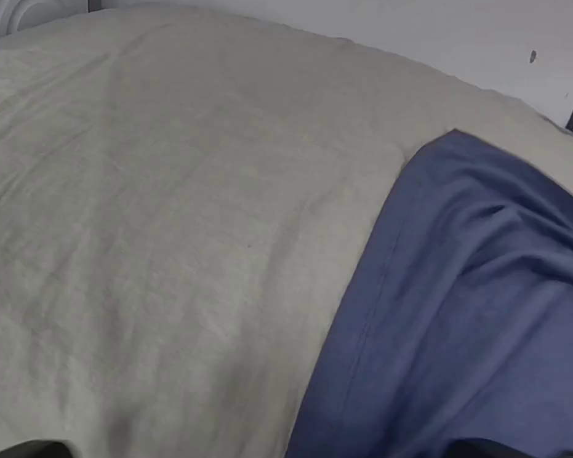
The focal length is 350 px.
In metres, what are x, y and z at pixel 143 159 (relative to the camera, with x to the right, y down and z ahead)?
(-0.115, -0.059, 0.265)

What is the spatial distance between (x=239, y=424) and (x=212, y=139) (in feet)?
0.796

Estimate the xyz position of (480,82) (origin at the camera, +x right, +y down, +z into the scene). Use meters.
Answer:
(0.649, -0.506, 1.004)

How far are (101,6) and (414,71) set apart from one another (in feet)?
4.149

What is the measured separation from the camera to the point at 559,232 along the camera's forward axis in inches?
11.86

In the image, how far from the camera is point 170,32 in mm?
637

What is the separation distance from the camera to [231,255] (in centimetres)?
20.6

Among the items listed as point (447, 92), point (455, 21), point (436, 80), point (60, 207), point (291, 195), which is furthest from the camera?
point (455, 21)

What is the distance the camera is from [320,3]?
1.009 metres

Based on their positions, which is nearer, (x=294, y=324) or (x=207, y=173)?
(x=294, y=324)

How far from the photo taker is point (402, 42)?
3.326ft

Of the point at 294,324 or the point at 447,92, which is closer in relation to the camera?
the point at 294,324

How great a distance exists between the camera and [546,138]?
25.73 inches

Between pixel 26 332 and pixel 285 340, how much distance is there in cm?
13.8

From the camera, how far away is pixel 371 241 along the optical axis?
0.787 ft

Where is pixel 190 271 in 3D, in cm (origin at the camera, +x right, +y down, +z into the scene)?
(-5.4, 2.3, 19.1)

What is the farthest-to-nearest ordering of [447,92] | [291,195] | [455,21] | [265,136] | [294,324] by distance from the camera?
[455,21]
[447,92]
[265,136]
[291,195]
[294,324]

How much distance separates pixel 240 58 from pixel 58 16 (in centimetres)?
95.1

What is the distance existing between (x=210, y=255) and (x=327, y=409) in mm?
109

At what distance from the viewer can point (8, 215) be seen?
0.196m

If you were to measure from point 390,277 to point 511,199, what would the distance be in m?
0.225

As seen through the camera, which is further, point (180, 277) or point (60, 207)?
point (60, 207)

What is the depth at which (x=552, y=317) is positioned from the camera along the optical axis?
0.729 ft
